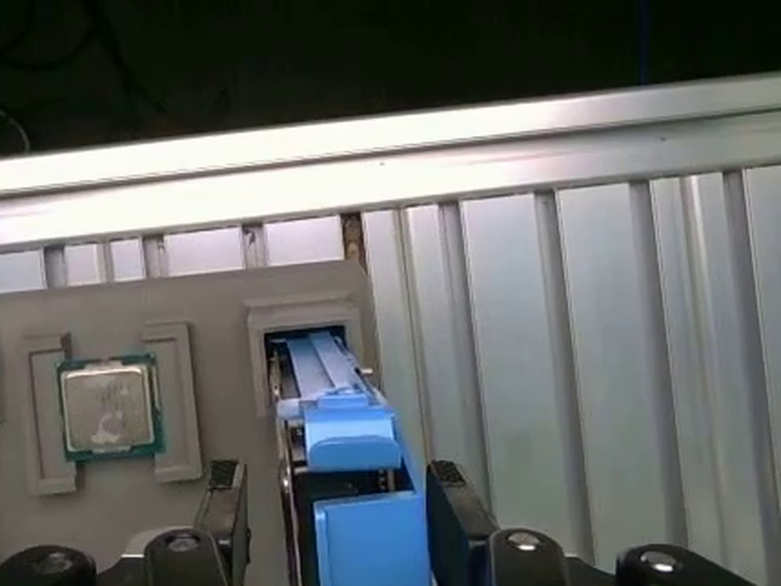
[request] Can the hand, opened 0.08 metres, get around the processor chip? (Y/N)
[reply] Y
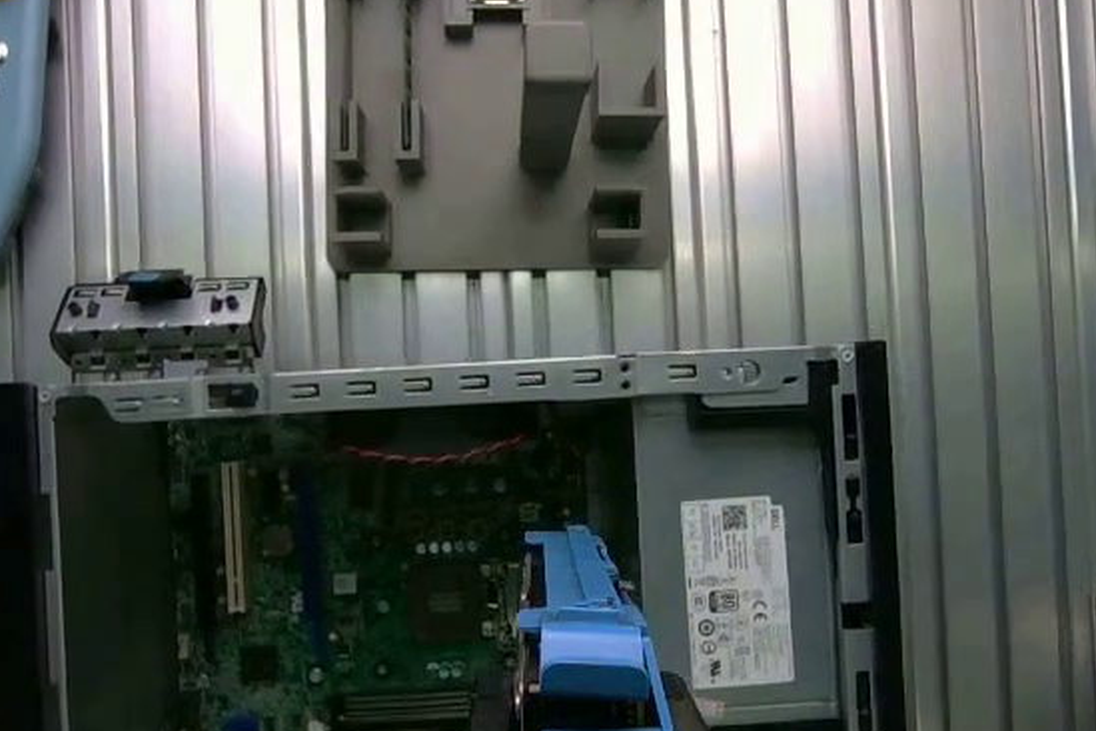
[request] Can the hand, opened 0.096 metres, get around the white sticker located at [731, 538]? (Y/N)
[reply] Y
